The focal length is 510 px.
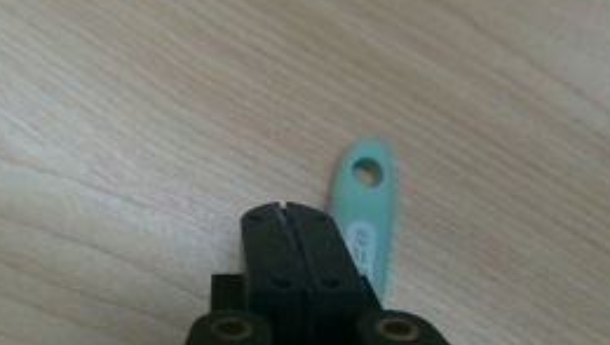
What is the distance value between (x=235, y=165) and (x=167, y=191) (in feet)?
0.057

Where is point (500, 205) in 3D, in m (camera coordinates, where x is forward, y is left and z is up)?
(0.132, -0.048, -0.008)

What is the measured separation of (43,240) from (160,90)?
0.150ft

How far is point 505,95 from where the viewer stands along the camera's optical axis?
142 mm

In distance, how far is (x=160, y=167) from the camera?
0.391 ft

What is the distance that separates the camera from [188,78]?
0.417ft

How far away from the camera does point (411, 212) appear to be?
0.128 meters

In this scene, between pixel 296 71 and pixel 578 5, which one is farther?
pixel 578 5

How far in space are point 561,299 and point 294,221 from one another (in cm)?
7.4

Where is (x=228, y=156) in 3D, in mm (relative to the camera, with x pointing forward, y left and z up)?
(123, 19, 4)

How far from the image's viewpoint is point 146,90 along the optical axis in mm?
124

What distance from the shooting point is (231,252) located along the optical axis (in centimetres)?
11.7

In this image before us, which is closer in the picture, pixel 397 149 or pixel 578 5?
pixel 397 149

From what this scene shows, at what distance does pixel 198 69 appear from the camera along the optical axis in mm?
128

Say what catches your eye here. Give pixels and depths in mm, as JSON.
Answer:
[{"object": "table", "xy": [561, 73], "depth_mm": 146}]

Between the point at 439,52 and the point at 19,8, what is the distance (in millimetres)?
109

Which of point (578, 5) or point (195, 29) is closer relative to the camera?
point (195, 29)

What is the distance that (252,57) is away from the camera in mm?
132
